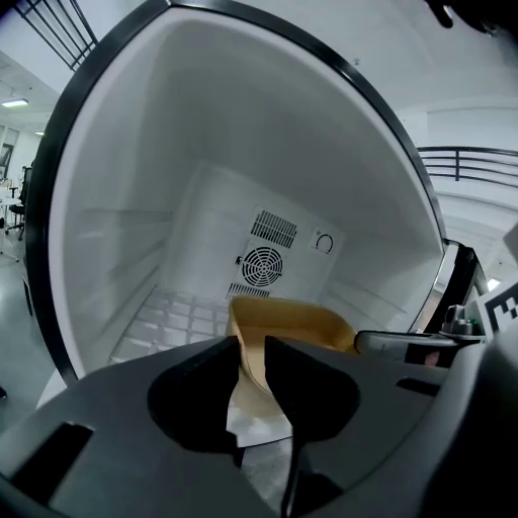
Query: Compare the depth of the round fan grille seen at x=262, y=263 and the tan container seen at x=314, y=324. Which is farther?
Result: round fan grille
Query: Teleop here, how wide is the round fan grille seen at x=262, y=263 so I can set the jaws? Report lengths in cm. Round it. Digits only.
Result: 8
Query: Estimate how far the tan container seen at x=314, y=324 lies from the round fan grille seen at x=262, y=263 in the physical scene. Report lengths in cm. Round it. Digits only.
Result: 14
